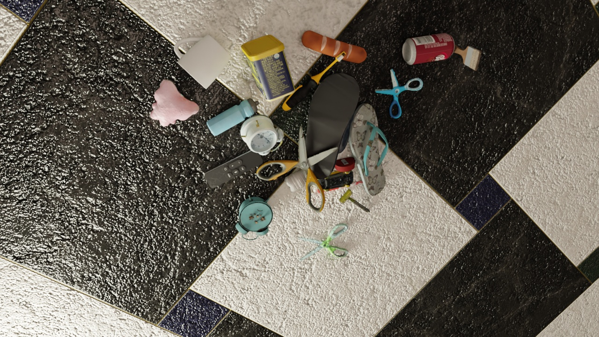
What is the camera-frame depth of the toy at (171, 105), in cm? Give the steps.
Opposite edges: (161, 82), (196, 113)
Actual span parallel to the image plane ≈ 10.4 cm
Span in the image = √((196 − 161)² + (113 − 82)²) = 47 px
Focal length ≈ 430 px
Depth = focal length × actual span ÷ span in the image = 430 × 10.4 ÷ 47 = 95.1 cm
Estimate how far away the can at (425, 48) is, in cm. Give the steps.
Opposite edges: (401, 52), (455, 44)
Actual span parallel to the image plane ≈ 13.2 cm
Span in the image = √((455 − 401)² + (52 − 44)²) = 55 px
Depth = focal length × actual span ÷ span in the image = 430 × 13.2 ÷ 55 = 103.2 cm
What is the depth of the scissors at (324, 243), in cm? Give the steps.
Opposite edges: (300, 258), (347, 254)
Actual span parallel to the image plane ≈ 13.6 cm
Span in the image = √((347 − 300)² + (258 − 254)²) = 47 px
Depth = focal length × actual span ÷ span in the image = 430 × 13.6 ÷ 47 = 124.4 cm
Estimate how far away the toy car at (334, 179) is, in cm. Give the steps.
Opposite edges: (320, 184), (353, 177)
Actual span parallel to the image plane ≈ 9.0 cm
Span in the image = √((353 − 320)² + (184 − 177)²) = 34 px
Depth = focal length × actual span ÷ span in the image = 430 × 9.0 ÷ 34 = 113.8 cm
